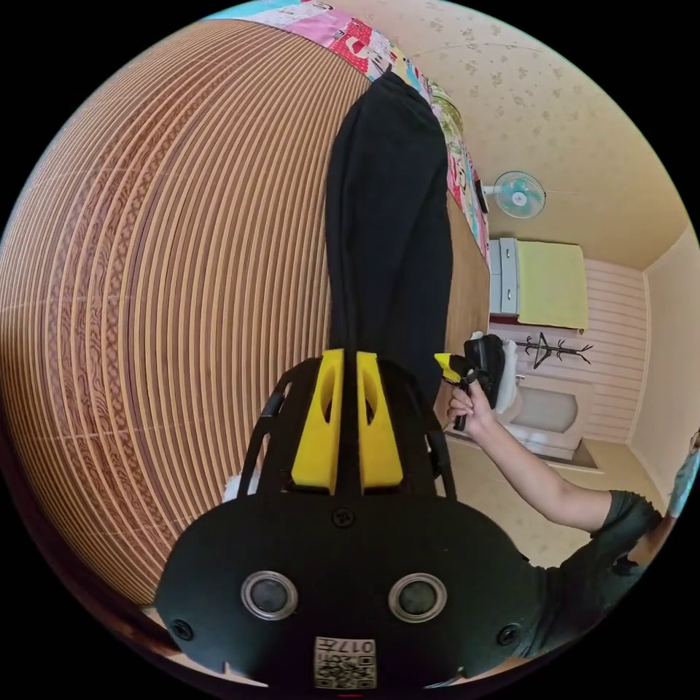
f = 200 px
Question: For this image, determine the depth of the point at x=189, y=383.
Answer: 113 millimetres.

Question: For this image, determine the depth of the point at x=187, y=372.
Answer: 110 millimetres.

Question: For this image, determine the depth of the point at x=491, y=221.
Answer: 1384 millimetres.

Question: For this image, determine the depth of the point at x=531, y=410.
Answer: 1866 millimetres.

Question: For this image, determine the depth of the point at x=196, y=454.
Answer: 117 millimetres.

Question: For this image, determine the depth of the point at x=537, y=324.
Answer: 1538 millimetres.

